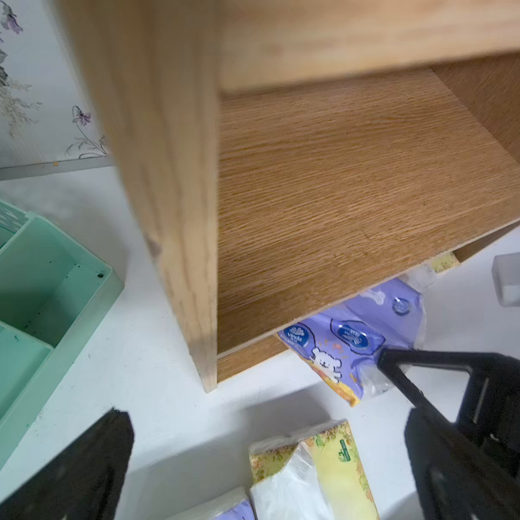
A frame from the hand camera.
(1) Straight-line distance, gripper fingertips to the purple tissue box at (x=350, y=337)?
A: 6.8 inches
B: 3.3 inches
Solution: A: 6.8 inches
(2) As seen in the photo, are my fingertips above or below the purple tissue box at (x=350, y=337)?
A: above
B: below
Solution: B: below
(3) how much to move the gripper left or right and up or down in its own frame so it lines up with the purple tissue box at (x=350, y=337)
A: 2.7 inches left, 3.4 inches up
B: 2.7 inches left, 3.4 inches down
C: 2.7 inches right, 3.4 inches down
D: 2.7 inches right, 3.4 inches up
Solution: C: 2.7 inches right, 3.4 inches down
